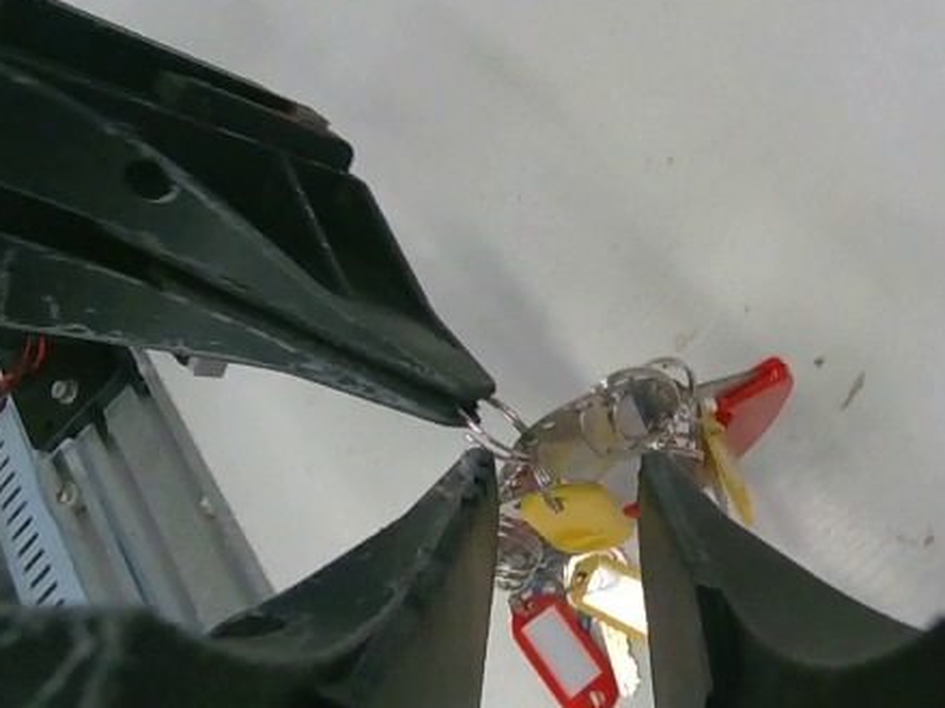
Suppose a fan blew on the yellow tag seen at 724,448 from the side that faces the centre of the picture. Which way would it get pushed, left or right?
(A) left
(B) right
(B) right
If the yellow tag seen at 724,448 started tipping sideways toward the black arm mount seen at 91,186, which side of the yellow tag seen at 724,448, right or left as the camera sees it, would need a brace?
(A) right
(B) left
(B) left
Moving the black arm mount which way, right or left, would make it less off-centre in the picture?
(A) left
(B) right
(B) right
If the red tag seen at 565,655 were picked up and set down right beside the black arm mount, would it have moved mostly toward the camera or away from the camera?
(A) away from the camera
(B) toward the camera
(B) toward the camera
